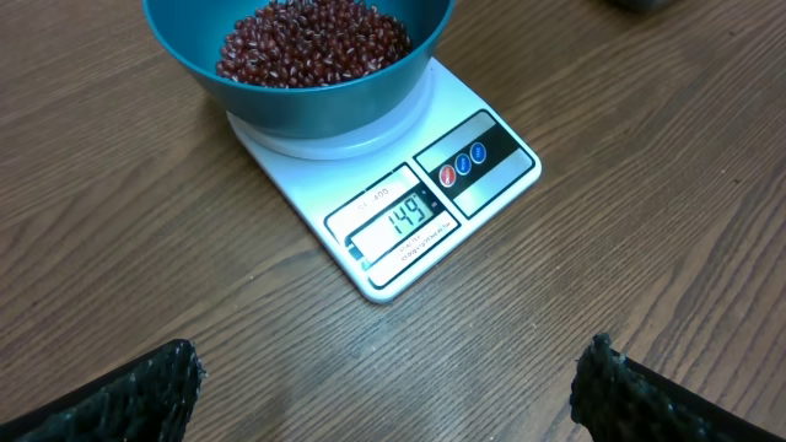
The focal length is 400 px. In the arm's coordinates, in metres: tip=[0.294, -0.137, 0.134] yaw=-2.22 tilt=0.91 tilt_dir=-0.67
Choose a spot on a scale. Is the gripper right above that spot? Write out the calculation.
Scale: at (423, 201)
Where the gripper would land: (385, 393)
Error right in the picture ≈ 0.021 m
Error up in the picture ≈ 0.111 m
Picture right, in the arm's axes = (cos(yaw), sin(yaw)) = (cos(-2.22), sin(-2.22)) = (-0.605, -0.797)
Picture up, in the arm's axes = (-sin(yaw), cos(yaw)) = (0.797, -0.605)
Move = error right × picture right + error up × picture up = 0.021 × (-0.605, -0.797) + 0.111 × (0.797, -0.605) = (0.076, -0.084) m
Target = tip + move = (0.294, -0.137) + (0.076, -0.084) = (0.370, -0.221) m
Length of the move = √(0.076² + (-0.084)²) = 0.113 m
Lined up (within 0.02 m)? 0.113 ≥ 0.02, so no
